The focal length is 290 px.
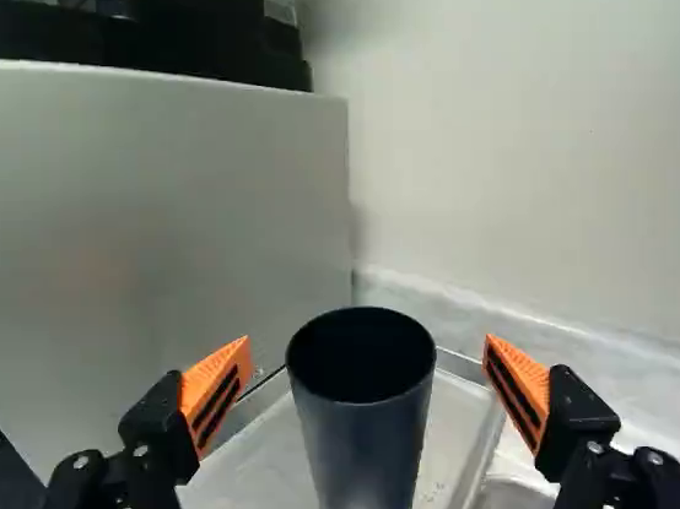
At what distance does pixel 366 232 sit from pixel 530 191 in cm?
23.4

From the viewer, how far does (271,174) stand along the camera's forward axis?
0.955 ft

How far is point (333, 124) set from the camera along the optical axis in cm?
33.8

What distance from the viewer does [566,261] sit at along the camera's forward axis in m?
0.30

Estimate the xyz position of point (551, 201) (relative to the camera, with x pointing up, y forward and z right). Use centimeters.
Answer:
(5.7, 30.0, 22.7)

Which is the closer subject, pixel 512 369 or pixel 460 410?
pixel 512 369

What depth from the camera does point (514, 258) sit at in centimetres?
33.9

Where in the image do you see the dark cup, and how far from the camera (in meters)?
(361, 460), 0.146 meters

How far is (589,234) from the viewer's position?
0.937ft

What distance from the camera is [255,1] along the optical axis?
0.935 ft

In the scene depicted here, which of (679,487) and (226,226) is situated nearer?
(679,487)

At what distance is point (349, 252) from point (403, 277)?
9.2 centimetres

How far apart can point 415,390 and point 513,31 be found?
13.75 inches

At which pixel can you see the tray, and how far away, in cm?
(255, 487), 25.4 cm

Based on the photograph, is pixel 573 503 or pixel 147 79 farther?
pixel 147 79

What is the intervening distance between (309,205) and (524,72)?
25.6cm

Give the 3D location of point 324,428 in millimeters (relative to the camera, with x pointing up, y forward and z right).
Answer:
(-89, 145, -8)

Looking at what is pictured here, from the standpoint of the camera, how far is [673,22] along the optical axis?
213 mm

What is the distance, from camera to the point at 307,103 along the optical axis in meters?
0.31
